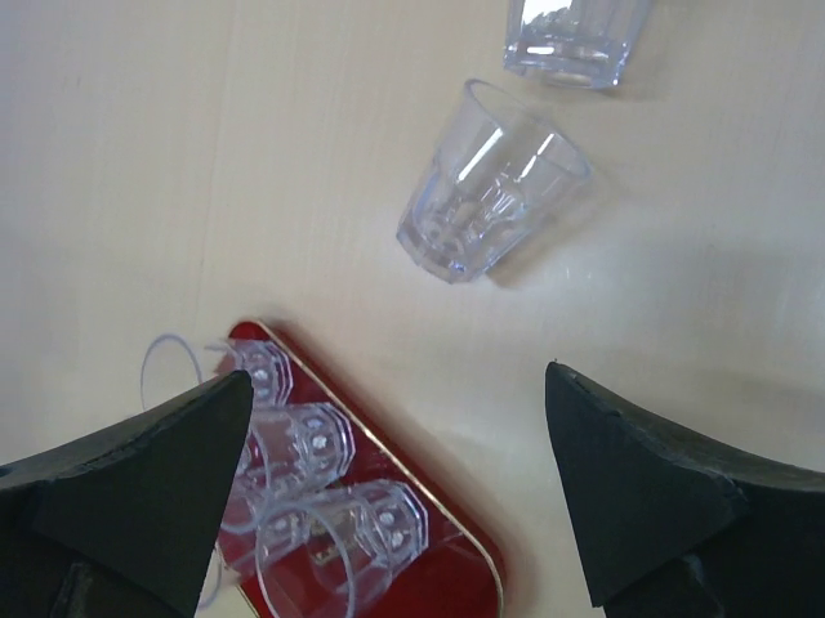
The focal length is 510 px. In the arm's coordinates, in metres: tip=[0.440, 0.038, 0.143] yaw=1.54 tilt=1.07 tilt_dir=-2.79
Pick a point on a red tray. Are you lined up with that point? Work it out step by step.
Red tray: at (456, 578)
Going straight down, the gripper lands at: (540, 366)
Error right in the image ≈ -0.050 m
Error up in the image ≈ -0.111 m
Image right, in the arm's axes = (cos(yaw), sin(yaw)) = (cos(1.54), sin(1.54)) = (0.031, 1.000)
Image up, in the arm's axes = (-sin(yaw), cos(yaw)) = (-1.000, 0.031)
Move = error right × image right + error up × image up = -0.050 × (0.031, 1.000) + (-0.111) × (-1.000, 0.031) = (0.109, -0.053) m
Target = tip + move = (0.440, 0.038) + (0.109, -0.053) = (0.549, -0.015) m
Length of the move = √(0.109² + (-0.053)²) = 0.121 m
Lined up (within 0.02 m)? 0.121 ≥ 0.02, so no
